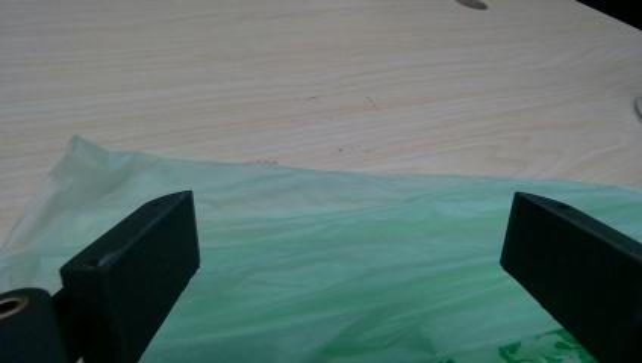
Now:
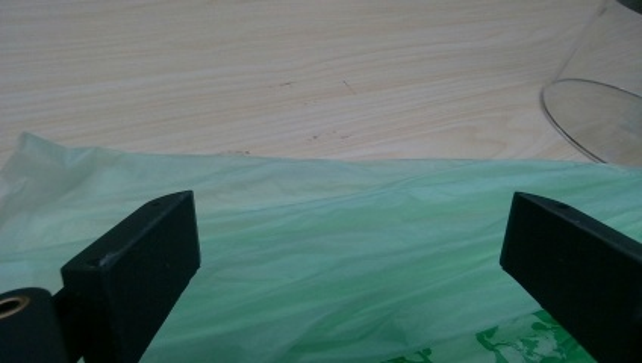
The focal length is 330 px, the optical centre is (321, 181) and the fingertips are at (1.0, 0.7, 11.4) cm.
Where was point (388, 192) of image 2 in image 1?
[412, 206]
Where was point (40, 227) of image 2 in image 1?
[83, 225]
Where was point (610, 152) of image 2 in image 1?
[631, 176]
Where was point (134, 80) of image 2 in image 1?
[168, 90]
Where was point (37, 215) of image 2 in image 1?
[81, 213]
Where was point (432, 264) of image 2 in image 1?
[457, 277]
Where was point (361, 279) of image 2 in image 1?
[388, 288]
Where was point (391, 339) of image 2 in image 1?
[418, 348]
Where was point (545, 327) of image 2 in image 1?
[569, 347]
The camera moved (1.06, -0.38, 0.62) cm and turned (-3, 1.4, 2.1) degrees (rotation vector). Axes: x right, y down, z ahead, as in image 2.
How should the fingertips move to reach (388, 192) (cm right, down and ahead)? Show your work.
In image 1: (412, 206)
Lens distortion: small
Without the rotation = (412, 206) rotated by (3, -1.4, -2.1) degrees = (404, 185)
Parallax in x = 404 − 388 = 16 px
Pixels from centre = 404 − 321 = 83 px
Depth = (focal length × move right − pixels from centre × move ahead) ÷ parallax = (330 × 1.06 − 83 × 0.62) ÷ 16 = (349.8 − 51.46) ÷ 16 = 298.34 ÷ 16 = 18.6 cm
Right of the camera = (x − centre x) × depth ÷ focal length = (388 − 321) × 18.6 ÷ 330 = 3.8 cm
Down from the camera = (y − centre y) × depth ÷ focal length = (192 − 181) × 18.6 ÷ 330 = 0.6 cm
Offset = (right, down, depth) − fingertips = (3.8, 0.6, 18.6) − (1.0, 0.7, 11.4) = (2.8, -0.1, 7.2) cm
Is that point where the fingertips would close? no
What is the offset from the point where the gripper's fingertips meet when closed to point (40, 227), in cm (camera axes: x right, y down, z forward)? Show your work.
In image 1: (83, 225)
Lens distortion: small
Without the rotation = (83, 225) rotated by (3, -1.4, -2.1) degrees = (74, 217)
Parallax in x = 74 − 40 = 34 px
Pixels from centre = 74 − 321 = -247 px
Depth = (focal length × move right − pixels from centre × move ahead) ÷ parallax = (330 × 1.06 − (-247) × 0.62) ÷ 34 = (349.8 − (-153.14)) ÷ 34 = 502.94 ÷ 34 = 14.8 cm
Right of the camera ≈ -12.8 cm
Down from the camera ≈ 2.1 cm
Offset = (right, down, depth) − fingertips = (-12.8, 2.1, 14.8) − (1.0, 0.7, 11.4) = (-13.8, 1.4, 3.4) cm
Is that point where the fingertips would close? no
